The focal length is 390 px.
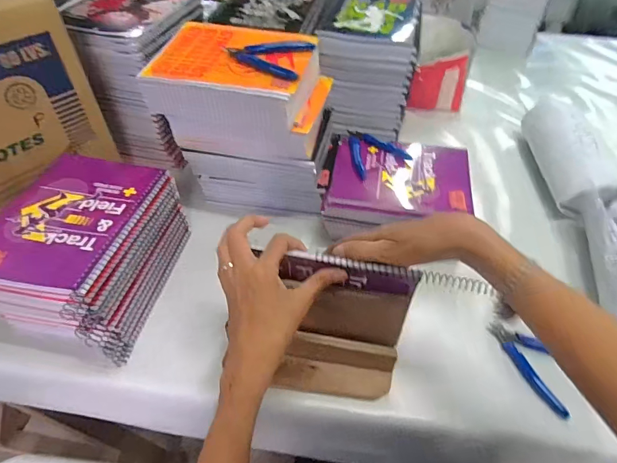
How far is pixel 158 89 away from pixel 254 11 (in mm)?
231

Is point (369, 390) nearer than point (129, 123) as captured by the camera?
Yes

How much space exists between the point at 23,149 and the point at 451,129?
74.8 cm

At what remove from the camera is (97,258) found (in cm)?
42.1

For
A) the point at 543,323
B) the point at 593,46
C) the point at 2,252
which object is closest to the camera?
the point at 543,323

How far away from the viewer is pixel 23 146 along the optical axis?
512 mm

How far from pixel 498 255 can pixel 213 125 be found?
400mm

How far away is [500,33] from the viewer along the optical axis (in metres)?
1.017

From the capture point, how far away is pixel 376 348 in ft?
1.498

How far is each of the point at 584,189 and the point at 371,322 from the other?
406 millimetres

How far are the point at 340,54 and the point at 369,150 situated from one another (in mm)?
150

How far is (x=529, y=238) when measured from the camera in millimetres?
648

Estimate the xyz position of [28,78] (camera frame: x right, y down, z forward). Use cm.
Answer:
(-33.0, -18.1, 47.8)

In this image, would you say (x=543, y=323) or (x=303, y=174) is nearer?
(x=543, y=323)

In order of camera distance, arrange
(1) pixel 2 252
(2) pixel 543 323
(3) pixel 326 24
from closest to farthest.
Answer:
(2) pixel 543 323 < (1) pixel 2 252 < (3) pixel 326 24

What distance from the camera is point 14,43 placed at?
0.451 metres

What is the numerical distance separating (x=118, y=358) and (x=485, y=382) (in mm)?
447

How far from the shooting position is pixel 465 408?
19.64 inches

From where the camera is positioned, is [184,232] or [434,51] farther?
[434,51]

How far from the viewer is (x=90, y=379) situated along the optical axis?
20.57 inches

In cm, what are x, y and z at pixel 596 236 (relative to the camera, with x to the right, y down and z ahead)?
(40.6, 0.6, 53.6)

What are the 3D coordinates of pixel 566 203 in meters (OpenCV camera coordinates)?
(0.423, -0.045, 0.623)

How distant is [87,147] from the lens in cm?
57.6
